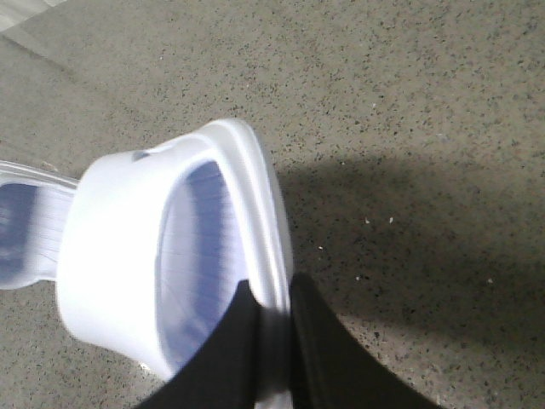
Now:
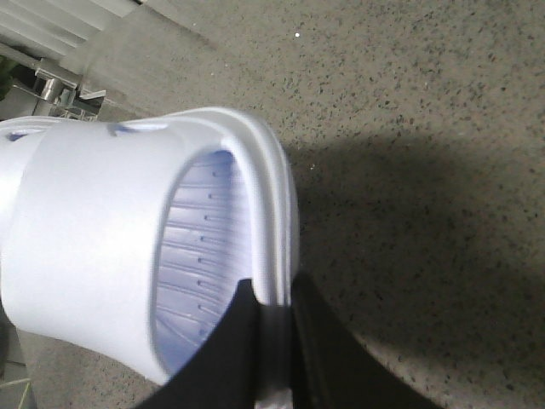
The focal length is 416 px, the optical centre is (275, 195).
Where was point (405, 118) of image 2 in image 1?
[239, 107]
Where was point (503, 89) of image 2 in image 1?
[287, 85]
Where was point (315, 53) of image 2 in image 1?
[177, 70]
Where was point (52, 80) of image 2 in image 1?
out of view
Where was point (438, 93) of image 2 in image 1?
[255, 90]
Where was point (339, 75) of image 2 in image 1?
[195, 84]
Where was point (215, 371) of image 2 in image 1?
on the gripper
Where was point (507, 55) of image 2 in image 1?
[288, 68]
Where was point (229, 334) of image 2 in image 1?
on the gripper
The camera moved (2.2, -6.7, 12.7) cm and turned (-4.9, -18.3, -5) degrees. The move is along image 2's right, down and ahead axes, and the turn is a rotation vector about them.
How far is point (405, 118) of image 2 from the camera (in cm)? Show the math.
Same point in image 1: (239, 107)
Lens distortion: small
Corrected for the turn = (239, 107) rotated by (4.9, 18.3, 5) degrees = (384, 69)
Parallax in y = 69 - 118 = -49 px
Pixels from centre = 69 - 195 = -126 px
Depth = (focal length * move down - pixels from centre * move ahead) / parallax = (416 * (-6.7) - (-126) * 12.7) / (-49) = (-2787.2 - (-1600.2)) / (-49) = -1187 / (-49) = 24.2 cm
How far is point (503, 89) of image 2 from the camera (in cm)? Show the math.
Same point in image 1: (287, 85)
Lens distortion: small
Corrected for the turn = (287, 85) rotated by (4.9, 18.3, 5) degrees = (441, 44)
Parallax in x = 441 - 503 = -62 px
Pixels from centre = 441 - 275 = 166 px
Depth = (focal length * move right - pixels from centre * move ahead) / parallax = (416 * 2.2 - 166 * 12.7) / (-62) = (915.2 - 2108.2) / (-62) = -1193 / (-62) = 19.2 cm
